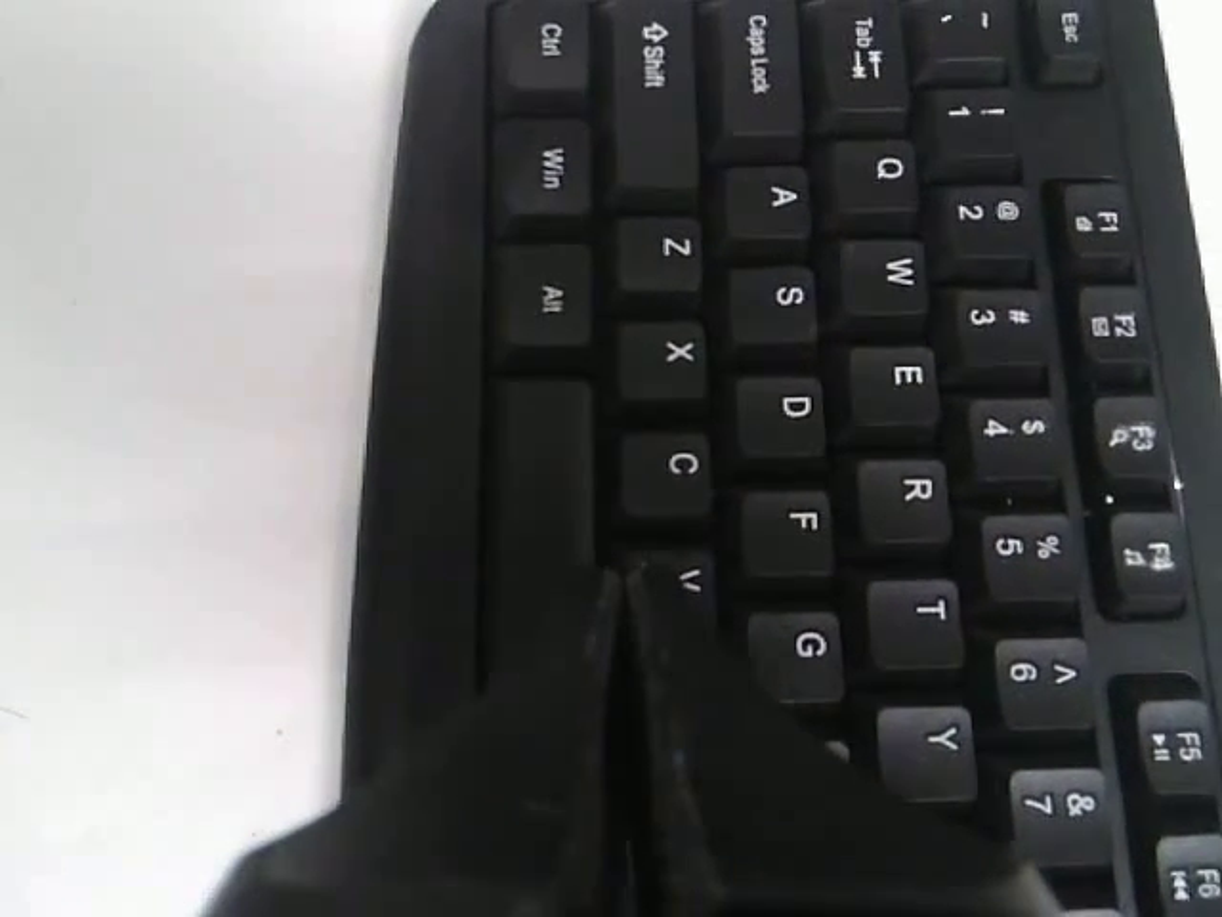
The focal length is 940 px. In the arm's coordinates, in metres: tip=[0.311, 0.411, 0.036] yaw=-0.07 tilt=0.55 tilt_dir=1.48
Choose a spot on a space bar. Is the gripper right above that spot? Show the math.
Space bar: at (545, 516)
Spot straight below the gripper: (614, 672)
Offset right in the image: about -0.012 m
Offset up in the image: about 0.024 m
Image right, in the arm's axes = (cos(yaw), sin(yaw)) = (cos(-0.07), sin(-0.07)) = (0.998, -0.070)
Image up, in the arm's axes = (-sin(yaw), cos(yaw)) = (0.070, 0.998)
Move = offset right * image right + offset up * image up = -0.012 * (0.998, -0.070) + 0.024 * (0.070, 0.998) = (-0.010, 0.025) m
Goal = tip + move = (0.311, 0.411) + (-0.010, 0.025) = (0.301, 0.436) m
Distance to move = sqrt((-0.010)^2 + 0.025^2) = 0.027 m
Lined up (within 0.02 m)? 0.027 >= 0.02, so no
